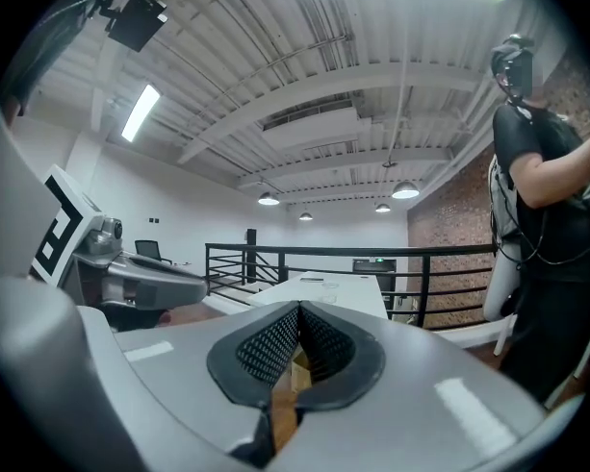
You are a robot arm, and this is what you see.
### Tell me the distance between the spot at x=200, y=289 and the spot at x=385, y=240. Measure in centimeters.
621.6 cm

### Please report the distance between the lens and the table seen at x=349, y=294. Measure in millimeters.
700 mm

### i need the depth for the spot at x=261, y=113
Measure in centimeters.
153.8 cm

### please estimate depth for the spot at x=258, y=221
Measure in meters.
5.216 m

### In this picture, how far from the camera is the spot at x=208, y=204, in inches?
136.2 in

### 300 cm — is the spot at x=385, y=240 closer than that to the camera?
no

